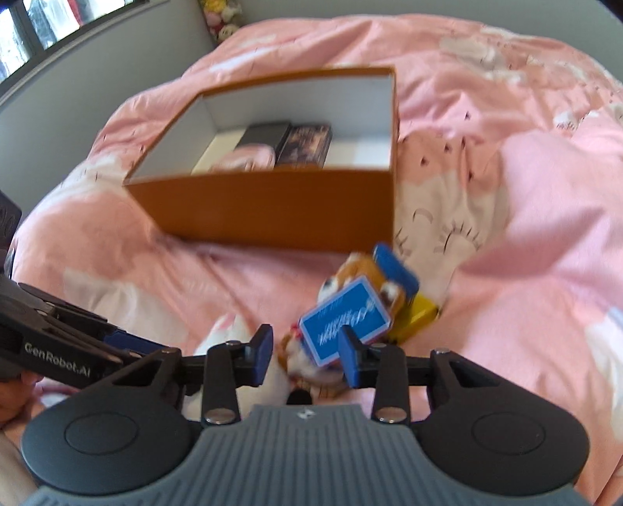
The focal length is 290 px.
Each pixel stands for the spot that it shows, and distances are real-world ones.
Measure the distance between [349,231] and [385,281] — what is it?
7.3cm

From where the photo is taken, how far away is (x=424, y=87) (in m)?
0.375

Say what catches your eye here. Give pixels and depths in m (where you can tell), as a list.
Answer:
- pink pouch (245, 157): 0.338 m
- blue card (343, 320)
- rumpled pink duvet (506, 136)
- orange box (272, 206): 0.258 m
- window (46, 30)

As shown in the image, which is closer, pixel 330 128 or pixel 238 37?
pixel 330 128

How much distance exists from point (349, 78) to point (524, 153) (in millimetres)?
234

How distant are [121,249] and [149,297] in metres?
0.110

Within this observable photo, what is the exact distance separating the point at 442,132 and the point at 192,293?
39.7cm

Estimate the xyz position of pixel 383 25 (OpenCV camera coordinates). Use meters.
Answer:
(0.155, -0.479, 0.430)

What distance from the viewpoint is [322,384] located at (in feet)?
0.685

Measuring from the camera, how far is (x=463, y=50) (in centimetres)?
43.3

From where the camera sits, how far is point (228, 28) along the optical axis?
1.518 m

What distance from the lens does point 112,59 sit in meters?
1.007

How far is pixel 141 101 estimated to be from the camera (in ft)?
1.711

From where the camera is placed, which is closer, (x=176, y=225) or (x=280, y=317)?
(x=280, y=317)

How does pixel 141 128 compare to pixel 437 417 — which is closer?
pixel 437 417

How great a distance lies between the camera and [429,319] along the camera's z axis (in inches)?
9.56

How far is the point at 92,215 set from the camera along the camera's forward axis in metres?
0.309

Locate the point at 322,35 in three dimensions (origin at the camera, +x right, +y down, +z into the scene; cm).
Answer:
(3.3, -47.4, 47.5)
